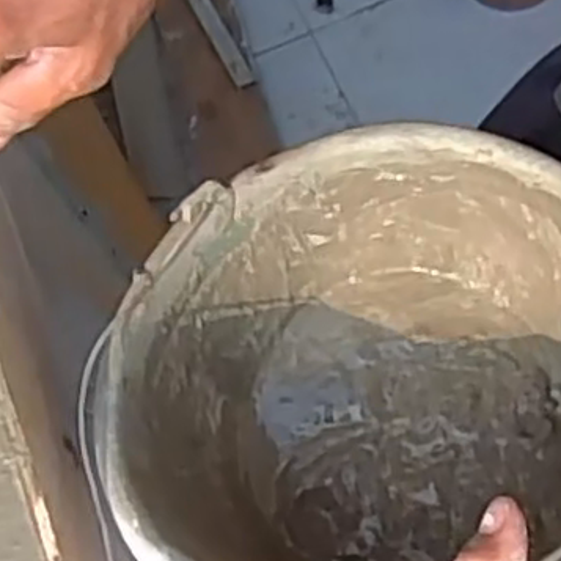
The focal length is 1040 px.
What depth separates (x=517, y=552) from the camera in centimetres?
38.6

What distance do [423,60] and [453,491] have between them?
1.21 m

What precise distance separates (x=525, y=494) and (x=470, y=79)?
1.21 m

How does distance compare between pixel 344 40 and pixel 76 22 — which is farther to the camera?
pixel 344 40

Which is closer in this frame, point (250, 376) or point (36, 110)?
point (36, 110)

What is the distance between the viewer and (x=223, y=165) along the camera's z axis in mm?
1560

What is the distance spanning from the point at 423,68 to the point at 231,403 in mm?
1194

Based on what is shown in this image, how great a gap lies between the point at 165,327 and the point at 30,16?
199 mm

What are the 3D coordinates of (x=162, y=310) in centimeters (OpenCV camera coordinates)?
(-5.9, 1.5, 52.2)

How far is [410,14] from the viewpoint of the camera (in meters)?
1.66

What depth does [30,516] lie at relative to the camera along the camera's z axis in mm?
439

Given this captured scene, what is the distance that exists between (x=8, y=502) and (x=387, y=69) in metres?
1.31

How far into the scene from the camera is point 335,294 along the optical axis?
585 millimetres

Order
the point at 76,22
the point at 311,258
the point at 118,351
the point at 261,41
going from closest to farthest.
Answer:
1. the point at 76,22
2. the point at 118,351
3. the point at 311,258
4. the point at 261,41

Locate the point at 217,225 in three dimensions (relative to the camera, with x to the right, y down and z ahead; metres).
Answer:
(-0.032, -0.028, 0.532)

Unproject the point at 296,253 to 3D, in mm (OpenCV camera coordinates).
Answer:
(9, -15, 567)

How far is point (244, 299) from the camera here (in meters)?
0.56

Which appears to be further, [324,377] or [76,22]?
[324,377]

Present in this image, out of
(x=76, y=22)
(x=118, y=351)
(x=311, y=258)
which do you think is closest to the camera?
(x=76, y=22)

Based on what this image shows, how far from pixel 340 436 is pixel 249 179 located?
14.9 centimetres

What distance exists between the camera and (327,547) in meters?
0.56

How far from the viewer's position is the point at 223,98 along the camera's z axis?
158.6cm

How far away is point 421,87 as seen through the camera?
5.422 feet
